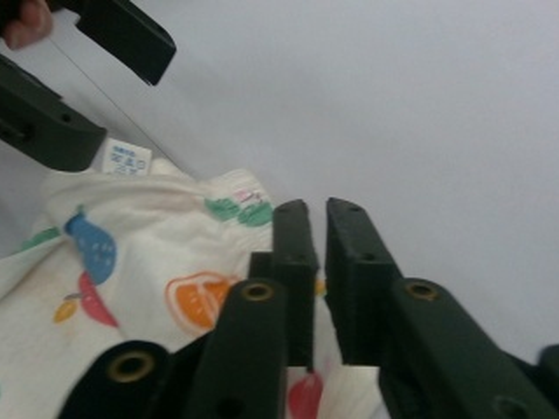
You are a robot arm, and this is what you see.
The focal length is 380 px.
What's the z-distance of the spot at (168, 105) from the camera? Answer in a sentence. It's about 238 mm away.
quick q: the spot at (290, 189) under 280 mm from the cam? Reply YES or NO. YES
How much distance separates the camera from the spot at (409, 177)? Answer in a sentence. The spot at (409, 177) sits about 199 mm away.
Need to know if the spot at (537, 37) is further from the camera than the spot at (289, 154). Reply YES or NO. YES
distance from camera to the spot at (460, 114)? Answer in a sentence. It's roughly 221 mm from the lens.
